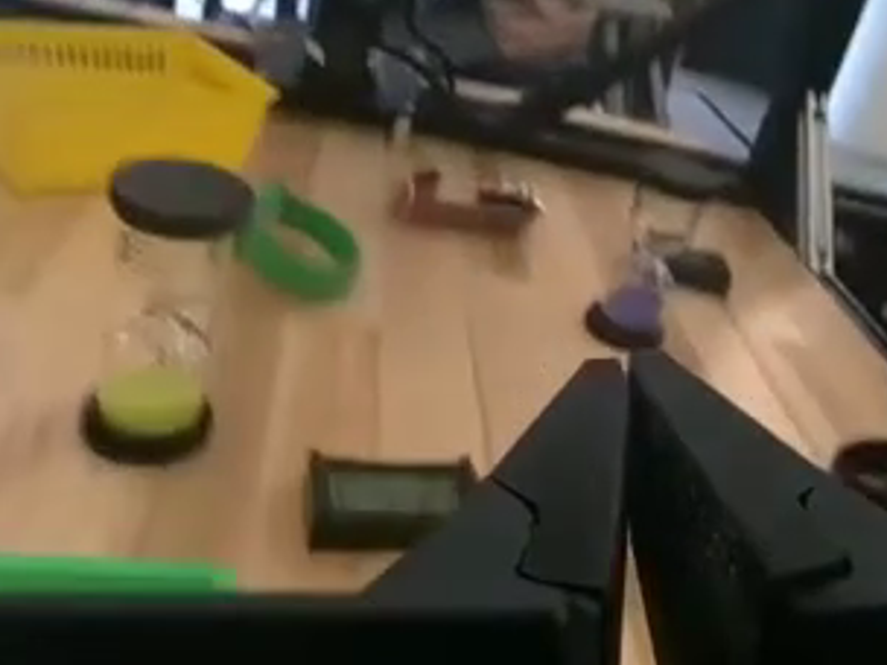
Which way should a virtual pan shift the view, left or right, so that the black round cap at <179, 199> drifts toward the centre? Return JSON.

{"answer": "left"}

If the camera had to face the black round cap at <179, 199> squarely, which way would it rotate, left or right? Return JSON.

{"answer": "left"}

